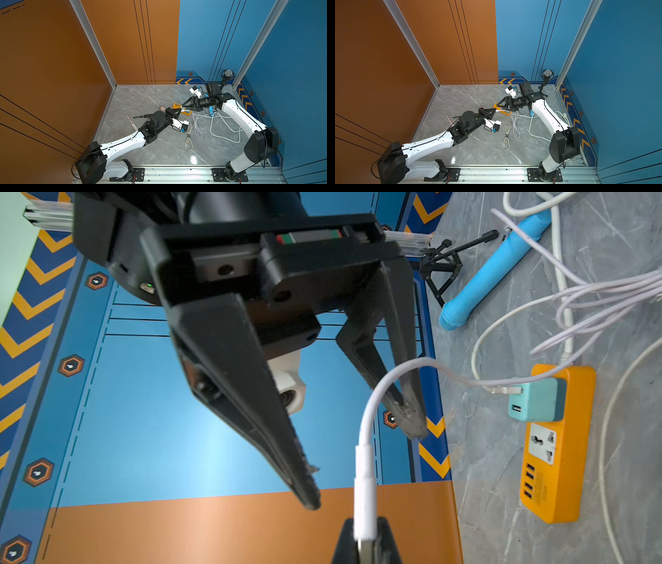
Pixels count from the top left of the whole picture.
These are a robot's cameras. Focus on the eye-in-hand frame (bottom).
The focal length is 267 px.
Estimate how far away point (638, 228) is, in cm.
22.8
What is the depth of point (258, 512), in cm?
51.9
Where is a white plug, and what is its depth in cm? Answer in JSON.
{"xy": [363, 497], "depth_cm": 8.4}
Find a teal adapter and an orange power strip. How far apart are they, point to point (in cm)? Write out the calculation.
Teal adapter: pixel (538, 400), depth ~ 25.8 cm
Orange power strip: pixel (556, 460), depth ~ 27.6 cm
Gap across the image ~ 6.6 cm
Depth gap = 27.6 - 25.8 = 1.8 cm
Straight-line distance = sqrt(gap across the image**2 + depth gap**2) = sqrt(6.6**2 + 1.8**2) = 6.8 cm
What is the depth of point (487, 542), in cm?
44.0
